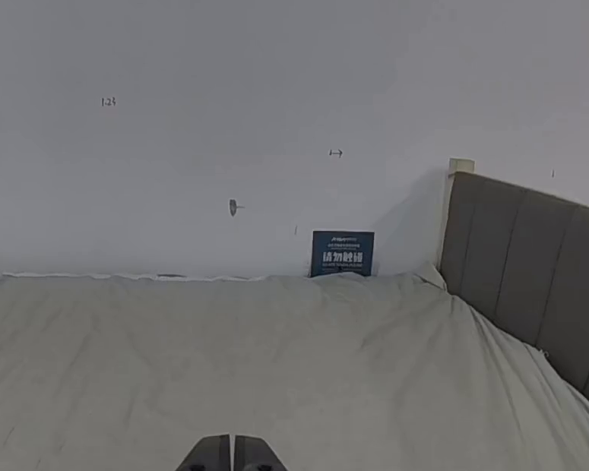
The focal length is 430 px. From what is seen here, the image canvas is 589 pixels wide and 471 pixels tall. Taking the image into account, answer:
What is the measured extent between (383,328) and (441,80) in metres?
0.738

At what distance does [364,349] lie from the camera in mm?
752

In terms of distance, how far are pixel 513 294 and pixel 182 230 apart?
83.2cm

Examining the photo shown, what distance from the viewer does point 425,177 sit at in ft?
3.964

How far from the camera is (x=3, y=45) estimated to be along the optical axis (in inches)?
37.00

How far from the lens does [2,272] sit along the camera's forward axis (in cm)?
109.0

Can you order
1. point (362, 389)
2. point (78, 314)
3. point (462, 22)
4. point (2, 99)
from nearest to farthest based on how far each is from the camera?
point (362, 389)
point (78, 314)
point (2, 99)
point (462, 22)

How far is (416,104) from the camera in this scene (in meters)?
1.155

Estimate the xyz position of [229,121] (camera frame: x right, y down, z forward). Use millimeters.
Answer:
(-167, -299, 1097)

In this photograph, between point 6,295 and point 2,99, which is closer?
point 6,295

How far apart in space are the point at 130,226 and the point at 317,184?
525mm

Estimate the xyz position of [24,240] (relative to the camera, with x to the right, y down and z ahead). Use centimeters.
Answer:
(-77.5, 0.8, 108.2)

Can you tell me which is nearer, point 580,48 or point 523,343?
point 523,343

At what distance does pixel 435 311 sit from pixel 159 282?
669mm

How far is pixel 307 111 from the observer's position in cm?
112.1

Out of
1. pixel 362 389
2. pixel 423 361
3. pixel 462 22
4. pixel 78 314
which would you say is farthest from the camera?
pixel 462 22

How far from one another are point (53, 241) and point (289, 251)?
2.223 feet

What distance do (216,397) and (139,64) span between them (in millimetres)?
861

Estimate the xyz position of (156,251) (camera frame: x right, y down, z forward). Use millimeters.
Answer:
(-380, 42, 1147)

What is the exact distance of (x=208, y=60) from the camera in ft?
3.442

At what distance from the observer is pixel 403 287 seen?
3.541ft

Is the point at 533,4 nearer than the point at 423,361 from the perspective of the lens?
No

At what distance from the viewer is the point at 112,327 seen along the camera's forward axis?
2.541 feet
